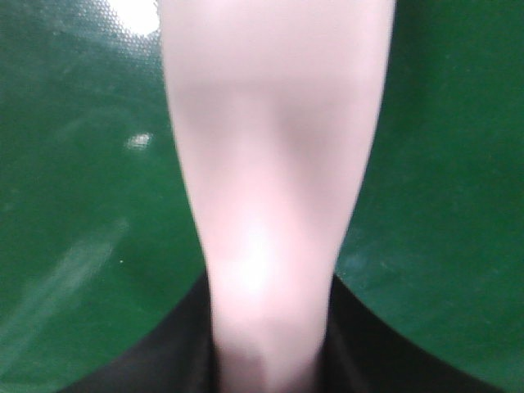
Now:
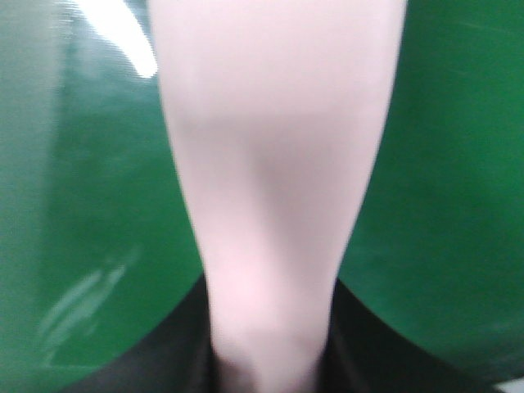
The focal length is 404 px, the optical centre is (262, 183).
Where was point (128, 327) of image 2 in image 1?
[23, 351]
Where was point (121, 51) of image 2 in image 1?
out of view
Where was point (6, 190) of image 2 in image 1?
out of view
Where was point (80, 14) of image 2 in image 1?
out of view
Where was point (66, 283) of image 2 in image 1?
out of view
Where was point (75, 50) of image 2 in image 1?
out of view
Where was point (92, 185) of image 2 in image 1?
out of view
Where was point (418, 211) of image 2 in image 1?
[464, 200]
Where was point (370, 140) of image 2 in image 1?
moved
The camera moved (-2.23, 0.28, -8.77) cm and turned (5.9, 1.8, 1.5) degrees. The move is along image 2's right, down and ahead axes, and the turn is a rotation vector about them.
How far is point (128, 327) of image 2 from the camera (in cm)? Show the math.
In image 1: (23, 351)
Lens distortion: small
With the camera's turn undone = (23, 351) rotated by (-5.9, -1.8, -1.5) degrees = (-2, 413)
Disparity in x = -2 - 128 = -130 px
Pixels from centre = -2 - 262 = -264 px
Depth = (focal length · move right - pixels from centre · move ahead) / disparity = (404 · (-2.23) - (-264) · (-8.77)) / (-130) = (-900.92 - 2315.28) / (-130) = -3216.2 / (-130) = 24.7 cm
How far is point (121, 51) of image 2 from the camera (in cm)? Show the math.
In image 1: out of view, so can't triangulate
Estimated depth ≈ 20.3 cm
